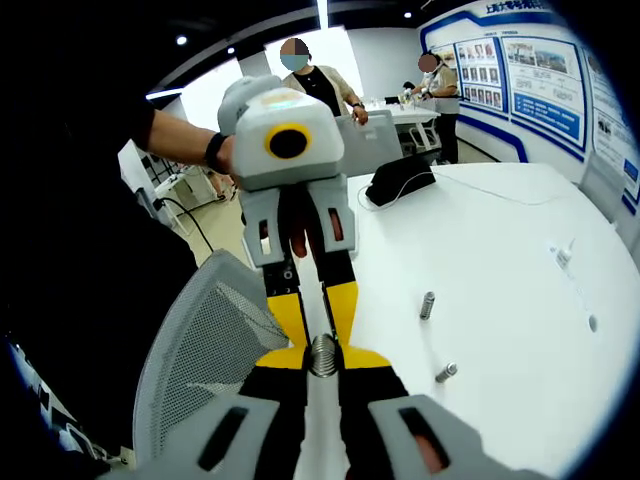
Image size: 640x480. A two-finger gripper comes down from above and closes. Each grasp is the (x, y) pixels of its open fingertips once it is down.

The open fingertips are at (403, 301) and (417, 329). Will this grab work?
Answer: No

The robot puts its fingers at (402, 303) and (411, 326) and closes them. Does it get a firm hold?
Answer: No

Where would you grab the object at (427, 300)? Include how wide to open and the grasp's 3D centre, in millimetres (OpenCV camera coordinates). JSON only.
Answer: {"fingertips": [[414, 304], [438, 310]], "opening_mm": 37, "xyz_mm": [146, 86, 266]}

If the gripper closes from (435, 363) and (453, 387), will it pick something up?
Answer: Yes

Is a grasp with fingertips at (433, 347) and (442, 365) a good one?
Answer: No

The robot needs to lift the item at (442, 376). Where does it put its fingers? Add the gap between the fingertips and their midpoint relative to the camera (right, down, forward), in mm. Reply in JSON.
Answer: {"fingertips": [[426, 386], [461, 362]], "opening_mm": 55, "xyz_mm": [146, 153, 190]}

